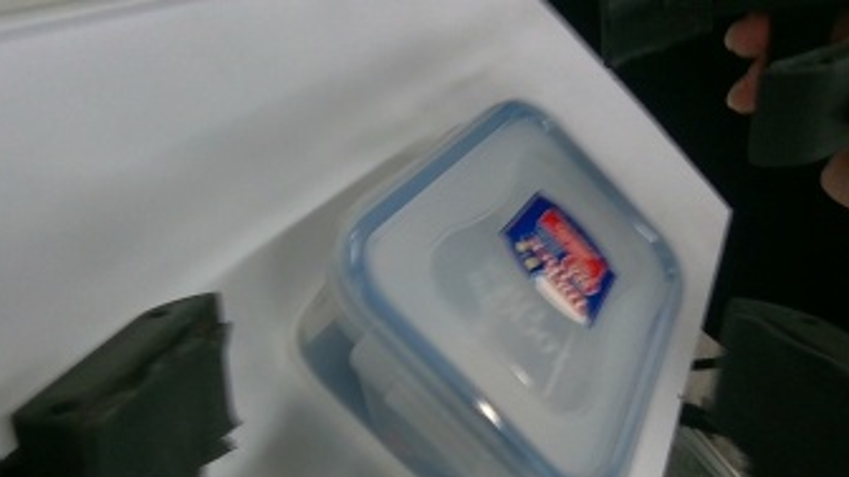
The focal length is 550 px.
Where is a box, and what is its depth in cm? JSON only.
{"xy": [488, 321], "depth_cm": 13.4}
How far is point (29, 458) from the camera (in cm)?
6.0
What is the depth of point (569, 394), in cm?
13.8
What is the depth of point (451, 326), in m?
0.128
